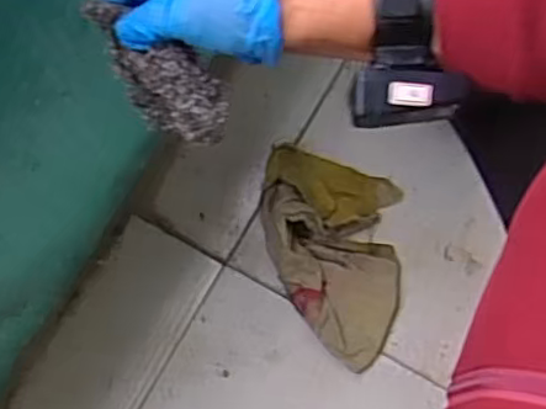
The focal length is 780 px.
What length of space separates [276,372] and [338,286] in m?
0.13

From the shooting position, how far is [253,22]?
1.535 feet

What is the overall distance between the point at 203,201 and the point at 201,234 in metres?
0.04

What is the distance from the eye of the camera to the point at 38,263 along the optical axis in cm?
80.9

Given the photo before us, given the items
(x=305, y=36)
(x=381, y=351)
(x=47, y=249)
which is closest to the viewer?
(x=305, y=36)

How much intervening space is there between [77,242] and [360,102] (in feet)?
1.66

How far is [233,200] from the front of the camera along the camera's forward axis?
3.289 feet

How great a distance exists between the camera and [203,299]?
96.3 cm

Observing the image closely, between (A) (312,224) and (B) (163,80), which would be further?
(A) (312,224)

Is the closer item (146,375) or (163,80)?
(163,80)

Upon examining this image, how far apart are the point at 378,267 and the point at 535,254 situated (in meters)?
0.59

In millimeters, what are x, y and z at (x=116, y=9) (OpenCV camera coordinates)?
(-100, -125, 499)

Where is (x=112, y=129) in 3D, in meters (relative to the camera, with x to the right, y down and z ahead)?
(-0.169, -0.079, 0.821)

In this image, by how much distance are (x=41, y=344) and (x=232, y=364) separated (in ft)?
0.78

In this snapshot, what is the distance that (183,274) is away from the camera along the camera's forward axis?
38.30 inches

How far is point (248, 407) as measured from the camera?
36.89 inches

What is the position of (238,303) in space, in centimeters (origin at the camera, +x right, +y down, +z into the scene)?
(-4.3, 12.3, 96.2)

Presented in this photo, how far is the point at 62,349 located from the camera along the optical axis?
954 mm

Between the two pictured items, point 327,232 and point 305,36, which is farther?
point 327,232

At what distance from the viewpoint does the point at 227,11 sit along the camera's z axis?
0.47 meters

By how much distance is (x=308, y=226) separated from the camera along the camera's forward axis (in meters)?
0.95

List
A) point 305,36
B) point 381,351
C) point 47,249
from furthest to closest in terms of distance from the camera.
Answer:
point 381,351 > point 47,249 > point 305,36

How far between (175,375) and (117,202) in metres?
0.22
